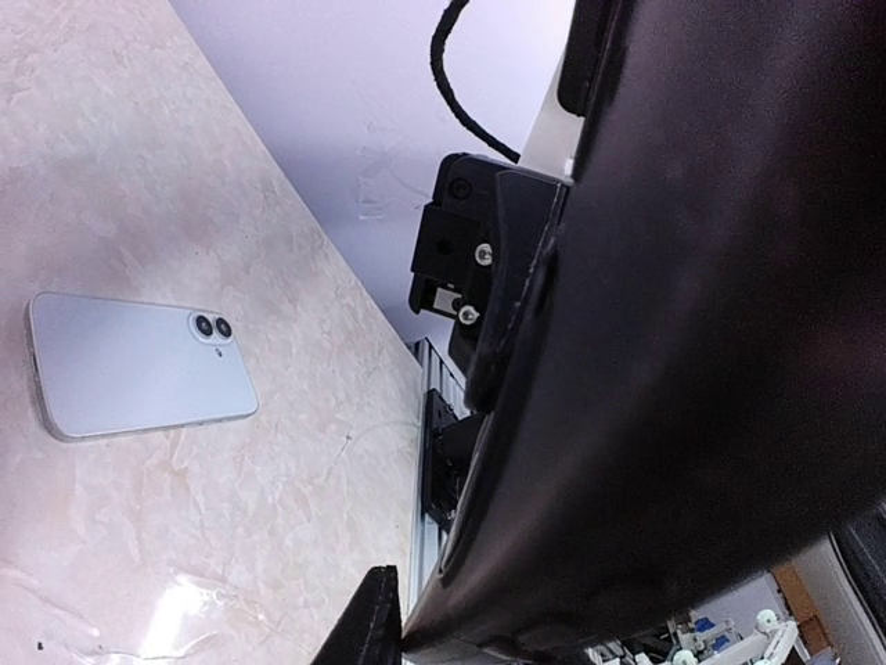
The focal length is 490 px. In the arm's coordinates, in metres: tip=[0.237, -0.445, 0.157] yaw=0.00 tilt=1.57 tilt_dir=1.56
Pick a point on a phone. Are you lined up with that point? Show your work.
Phone: pixel (121, 367)
Where the gripper would land, going straight down: (116, 654)
Error right in the picture: about -0.070 m
Error up in the picture: about 0.114 m
Picture right, in the arm's axes = (cos(yaw), sin(yaw)) = (cos(0.00), sin(0.00)) = (1.000, 0.000)
Picture up, in the arm's axes = (-sin(yaw), cos(yaw)) = (0.000, 1.000)
Move = error right * picture right + error up * picture up = -0.070 * (1.000, 0.000) + 0.114 * (0.000, 1.000) = (-0.070, 0.114) m
Target = tip + move = (0.237, -0.445) + (-0.070, 0.114) = (0.167, -0.331) m
Length of the move = sqrt((-0.070)^2 + 0.114^2) = 0.134 m
Lined up (within 0.02 m)? 0.134 >= 0.02, so no
